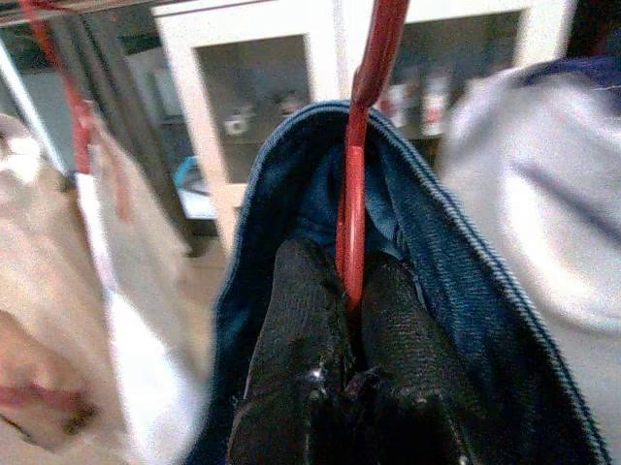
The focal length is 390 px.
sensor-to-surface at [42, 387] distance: 12.3 inches.
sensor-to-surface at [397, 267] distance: 3.4 inches.
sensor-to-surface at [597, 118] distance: 9.1 inches.
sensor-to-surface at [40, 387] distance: 12.2 inches.
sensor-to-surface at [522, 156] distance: 11.0 inches.
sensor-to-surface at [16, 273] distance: 14.7 inches.
